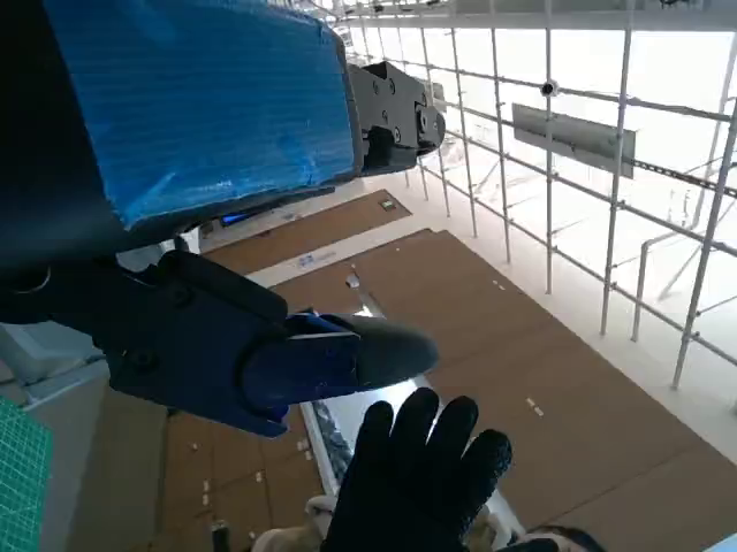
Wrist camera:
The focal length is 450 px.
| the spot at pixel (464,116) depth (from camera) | 3910mm |
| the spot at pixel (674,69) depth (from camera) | 2262mm |
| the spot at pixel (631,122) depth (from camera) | 2565mm |
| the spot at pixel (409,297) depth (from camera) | 3201mm |
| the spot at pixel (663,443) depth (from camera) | 2002mm |
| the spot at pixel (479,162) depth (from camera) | 3953mm |
